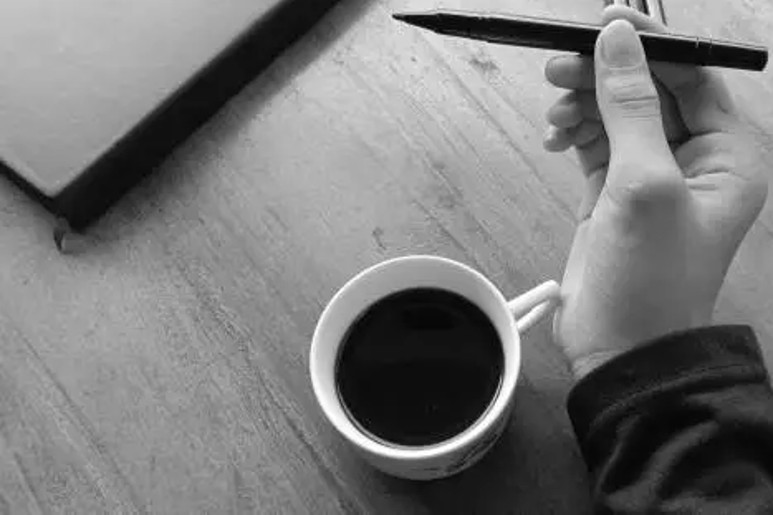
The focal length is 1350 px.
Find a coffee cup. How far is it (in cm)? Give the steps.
Position in the image: (422, 361)
Edges: (343, 434), (555, 282)
Size in pixels = √((555 − 343)² + (434 − 282)²) = 261 px
Physical size ≈ 9.9 cm
Depth = focal length × physical size ÷ size in pixels = 1350 × 9.9 ÷ 261 = 51.2 cm
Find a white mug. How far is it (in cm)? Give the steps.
Position in the image: (462, 287)
Edges: (353, 446), (489, 283)
Size in pixels = √((489 − 353)² + (446 − 283)²) = 212 px
Physical size ≈ 7.9 cm
Depth = focal length × physical size ÷ size in pixels = 1350 × 7.9 ÷ 212 = 50.3 cm
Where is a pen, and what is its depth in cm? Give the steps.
Position in the image: (586, 37)
Edges: (394, 17), (765, 60)
Size in pixels = √((765 − 394)² + (60 − 17)²) = 373 px
Physical size ≈ 15.0 cm
Depth = focal length × physical size ÷ size in pixels = 1350 × 15.0 ÷ 373 = 54.3 cm
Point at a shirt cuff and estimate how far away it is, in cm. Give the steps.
Position in the image: (666, 371)
Edges: (568, 403), (757, 341)
Size in pixels = √((757 − 568)² + (403 − 341)²) = 199 px
Physical size ≈ 7.5 cm
Depth = focal length × physical size ÷ size in pixels = 1350 × 7.5 ÷ 199 = 50.9 cm
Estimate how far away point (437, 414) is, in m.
0.506
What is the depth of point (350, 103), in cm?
61.7
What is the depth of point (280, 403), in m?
0.542
